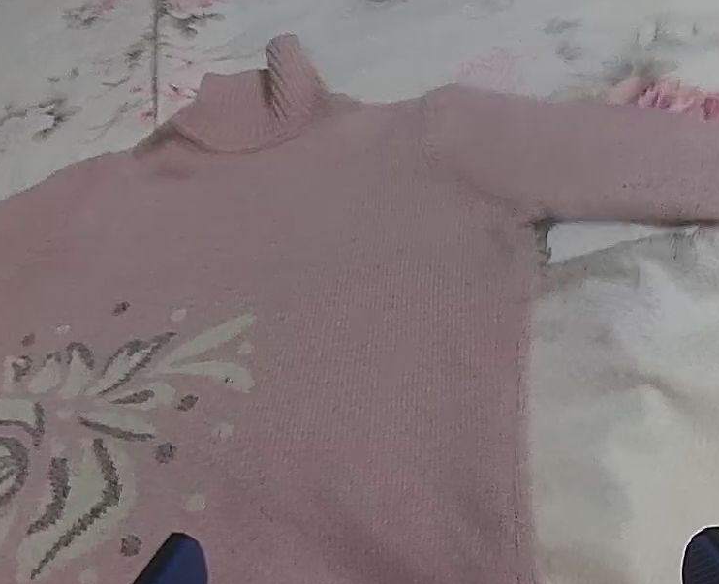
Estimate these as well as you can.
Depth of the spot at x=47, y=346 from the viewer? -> 40.2 centimetres
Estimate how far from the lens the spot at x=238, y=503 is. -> 28.6 centimetres
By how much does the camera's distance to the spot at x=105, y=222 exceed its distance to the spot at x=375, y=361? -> 16.9 centimetres
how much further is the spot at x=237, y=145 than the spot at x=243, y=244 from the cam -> 10.3 centimetres
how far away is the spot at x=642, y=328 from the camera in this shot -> 29.5 centimetres
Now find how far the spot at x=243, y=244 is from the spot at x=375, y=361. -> 16.1 centimetres
